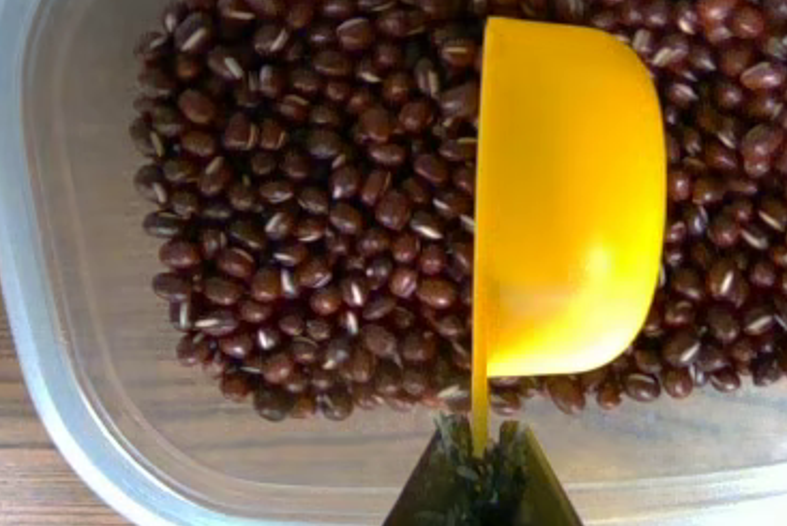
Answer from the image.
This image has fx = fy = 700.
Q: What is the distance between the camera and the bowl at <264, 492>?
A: 0.197 m
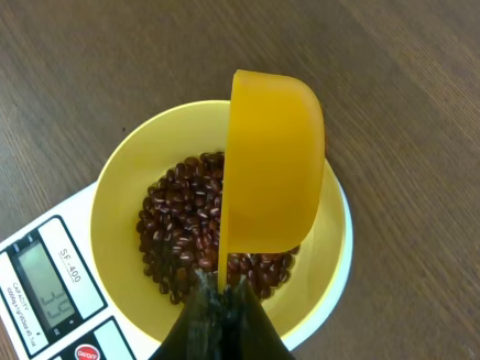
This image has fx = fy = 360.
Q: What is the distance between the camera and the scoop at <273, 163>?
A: 0.106 m
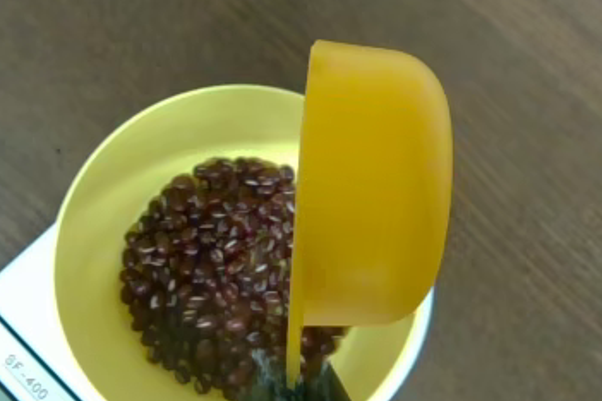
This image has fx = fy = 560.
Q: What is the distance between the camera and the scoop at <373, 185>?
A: 0.105 m
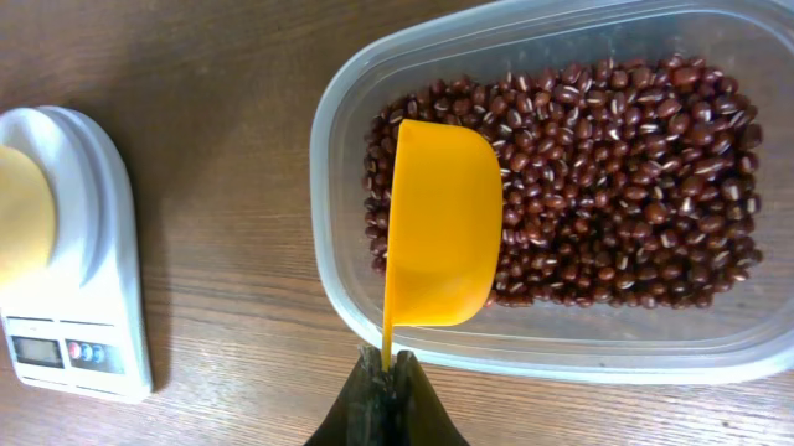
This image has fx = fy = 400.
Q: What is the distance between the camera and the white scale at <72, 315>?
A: 0.301 m
